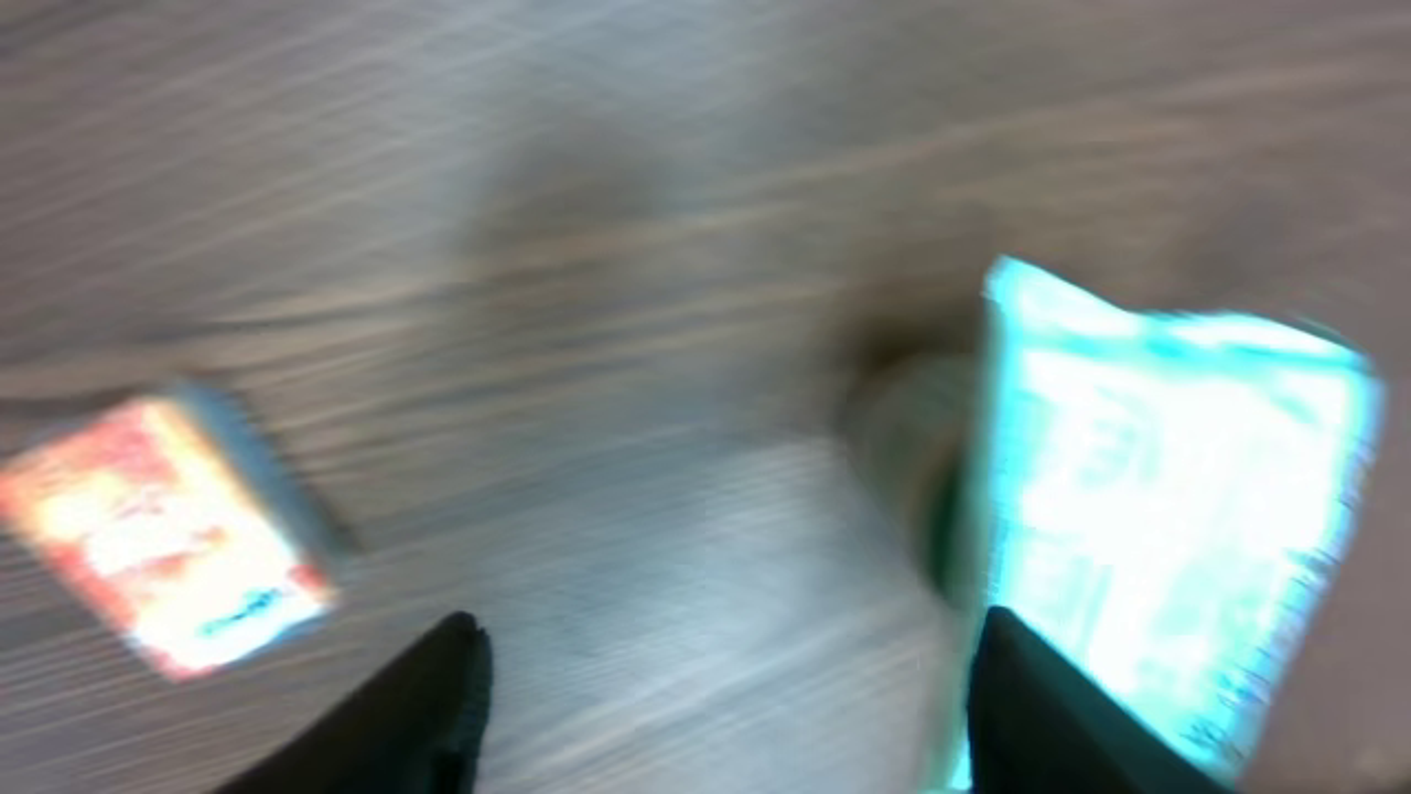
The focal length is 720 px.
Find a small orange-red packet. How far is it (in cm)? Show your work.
Location: (164, 530)
Edges: (85, 424), (271, 645)
Apparent size = sqrt((271 - 85)^2 + (645 - 424)^2) = 289 px
Physical size ≈ 7.8 cm
Distance from the camera = focal length * physical size / apparent size = 720 * 7.8 / 289 = 19.4 cm
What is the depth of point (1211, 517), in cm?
14.1
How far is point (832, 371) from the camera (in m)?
0.24
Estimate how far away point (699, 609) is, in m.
0.26
